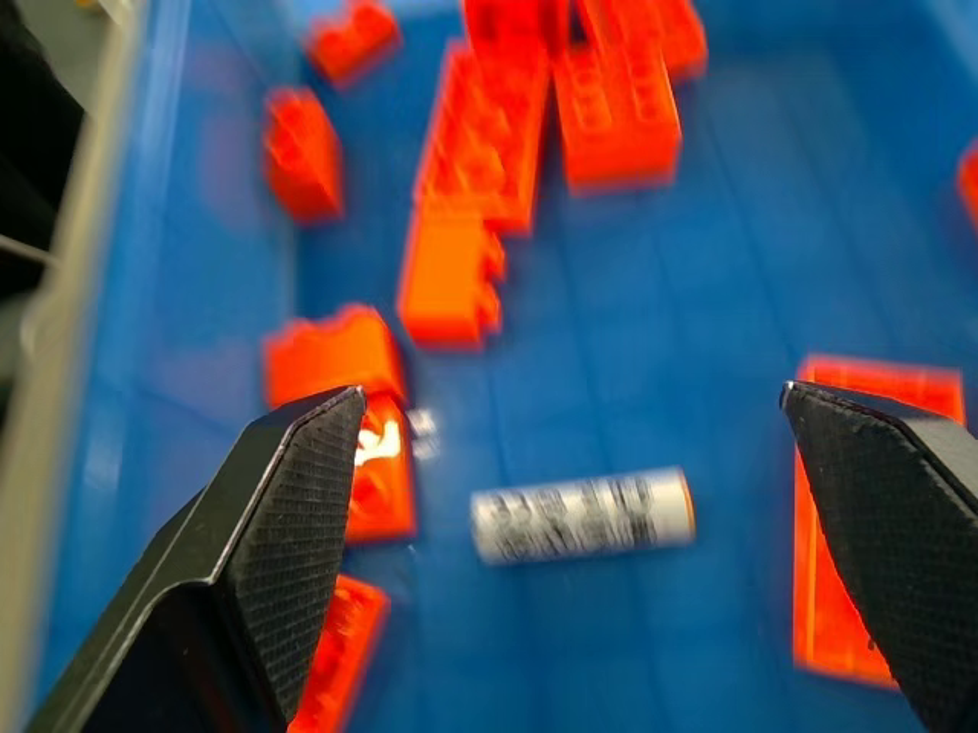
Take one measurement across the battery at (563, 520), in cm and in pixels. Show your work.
Real size: about 4.7 cm
Edges: (472, 532), (691, 504)
Apparent size = sqrt((691 - 472)^2 + (532 - 504)^2) = 221 px
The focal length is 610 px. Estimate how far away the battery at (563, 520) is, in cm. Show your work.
Depth = focal length * real size / apparent size = 610 * 4.7 / 221 = 13.0 cm
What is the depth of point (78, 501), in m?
0.093
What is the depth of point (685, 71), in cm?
18.9
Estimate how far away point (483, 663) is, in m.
0.130
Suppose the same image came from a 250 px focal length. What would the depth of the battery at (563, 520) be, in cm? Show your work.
Depth = focal length * real size / apparent size = 250 * 4.7 / 221 = 5.3 cm
